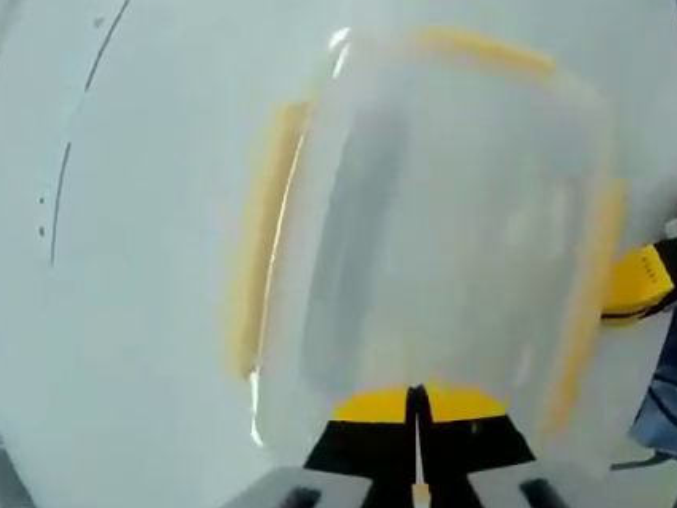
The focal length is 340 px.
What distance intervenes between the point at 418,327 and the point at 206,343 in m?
0.151

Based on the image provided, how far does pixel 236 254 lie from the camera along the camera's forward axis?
0.218 meters

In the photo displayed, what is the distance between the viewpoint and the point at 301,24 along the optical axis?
0.656ft

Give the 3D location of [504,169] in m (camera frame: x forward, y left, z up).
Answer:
(0.181, -0.099, 0.051)

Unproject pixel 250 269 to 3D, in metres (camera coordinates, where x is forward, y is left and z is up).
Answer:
(0.216, 0.058, -0.011)

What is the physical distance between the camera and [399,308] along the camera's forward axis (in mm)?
200

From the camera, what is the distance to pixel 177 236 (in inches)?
8.92

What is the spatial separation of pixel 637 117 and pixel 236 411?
0.374 meters

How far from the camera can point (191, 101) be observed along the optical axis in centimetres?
21.9

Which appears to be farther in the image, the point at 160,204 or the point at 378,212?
the point at 160,204

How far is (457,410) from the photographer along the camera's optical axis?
8.6cm

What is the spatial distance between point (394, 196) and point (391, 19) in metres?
0.126

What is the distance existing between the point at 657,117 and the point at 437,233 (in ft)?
0.668

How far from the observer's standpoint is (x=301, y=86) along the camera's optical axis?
20.2cm

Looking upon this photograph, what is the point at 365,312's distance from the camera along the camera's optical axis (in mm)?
204

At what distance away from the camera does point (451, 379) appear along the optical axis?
196 mm

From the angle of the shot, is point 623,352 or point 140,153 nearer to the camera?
point 623,352

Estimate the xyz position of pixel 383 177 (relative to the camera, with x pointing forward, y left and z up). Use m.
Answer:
(0.196, -0.026, 0.046)

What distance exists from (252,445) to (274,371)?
7.5 centimetres

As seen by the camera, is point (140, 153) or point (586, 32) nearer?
point (586, 32)
